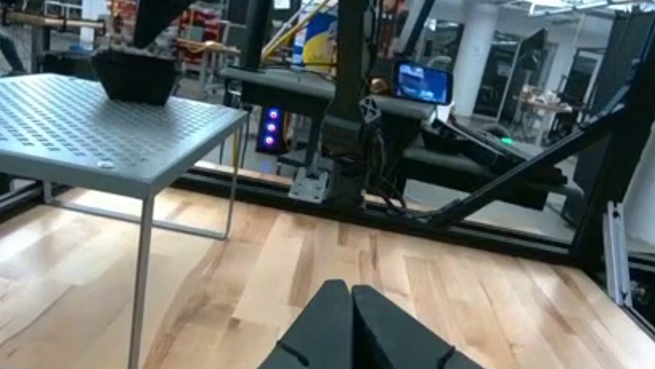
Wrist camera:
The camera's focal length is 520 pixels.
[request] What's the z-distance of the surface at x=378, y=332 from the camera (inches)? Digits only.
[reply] 3.2
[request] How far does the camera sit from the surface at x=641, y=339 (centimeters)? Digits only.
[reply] 51.1
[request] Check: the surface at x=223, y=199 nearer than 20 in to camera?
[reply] No.
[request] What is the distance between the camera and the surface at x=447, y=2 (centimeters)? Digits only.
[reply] 303.2
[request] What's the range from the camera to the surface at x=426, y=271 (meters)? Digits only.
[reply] 0.541
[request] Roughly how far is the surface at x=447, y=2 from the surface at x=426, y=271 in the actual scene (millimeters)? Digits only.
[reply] 2791
